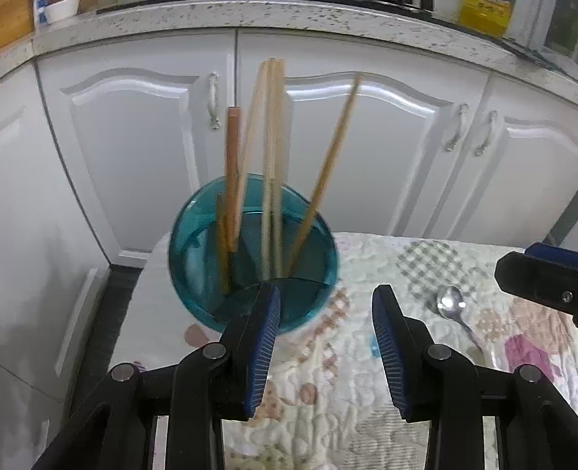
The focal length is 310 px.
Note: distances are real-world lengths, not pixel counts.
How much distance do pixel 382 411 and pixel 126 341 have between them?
265 millimetres

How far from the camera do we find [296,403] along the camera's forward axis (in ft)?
0.834

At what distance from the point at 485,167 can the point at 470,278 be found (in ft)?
1.131

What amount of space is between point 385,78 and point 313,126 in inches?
6.06

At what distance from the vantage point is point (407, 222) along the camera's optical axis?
2.286 ft

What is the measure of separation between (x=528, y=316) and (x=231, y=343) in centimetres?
40.4

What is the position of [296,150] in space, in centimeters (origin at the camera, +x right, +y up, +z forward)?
(1.2, 15.8, 57.1)

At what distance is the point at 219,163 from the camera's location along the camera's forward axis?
600mm

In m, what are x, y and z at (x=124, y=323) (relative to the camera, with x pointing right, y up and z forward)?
(-0.185, -0.098, 0.303)

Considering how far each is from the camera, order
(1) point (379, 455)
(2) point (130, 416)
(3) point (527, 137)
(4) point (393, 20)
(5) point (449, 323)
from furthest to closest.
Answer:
(3) point (527, 137) > (4) point (393, 20) > (5) point (449, 323) > (1) point (379, 455) > (2) point (130, 416)

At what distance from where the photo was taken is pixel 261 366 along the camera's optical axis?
89mm

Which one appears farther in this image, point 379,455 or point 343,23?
point 343,23

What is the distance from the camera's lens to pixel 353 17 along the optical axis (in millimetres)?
362

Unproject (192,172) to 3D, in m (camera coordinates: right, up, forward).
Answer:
(-0.203, 0.127, 0.618)

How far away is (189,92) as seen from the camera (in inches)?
19.11

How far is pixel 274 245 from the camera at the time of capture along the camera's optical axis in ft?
0.855

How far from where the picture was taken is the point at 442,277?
1.168 feet

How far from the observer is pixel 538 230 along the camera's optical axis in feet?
2.314

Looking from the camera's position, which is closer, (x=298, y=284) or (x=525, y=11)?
(x=298, y=284)

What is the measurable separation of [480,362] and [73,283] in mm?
890

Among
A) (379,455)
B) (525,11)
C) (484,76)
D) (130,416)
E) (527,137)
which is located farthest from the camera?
(525,11)

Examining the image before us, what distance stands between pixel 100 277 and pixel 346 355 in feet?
2.718

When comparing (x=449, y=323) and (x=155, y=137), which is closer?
(x=449, y=323)
